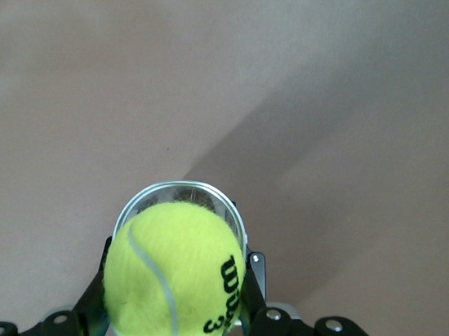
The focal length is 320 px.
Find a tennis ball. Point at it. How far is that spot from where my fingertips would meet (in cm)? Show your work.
Where the fingertips would meet: pixel (175, 283), depth ≈ 16.4 cm
Tennis ball: pixel (175, 271), depth ≈ 11.7 cm
Ahead = object depth − fingertip depth = 11.7 − 16.4 = -4.7 cm
Right of the fingertips ≈ 0.3 cm
Down from the fingertips ≈ -2.1 cm
Distance = √(ahead² + right² + down²) = √((-4.7)² + 0.3² + (-2.1)²) = 5.2 cm
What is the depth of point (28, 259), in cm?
39.0
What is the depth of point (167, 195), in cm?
17.6
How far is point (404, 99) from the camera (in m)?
0.362
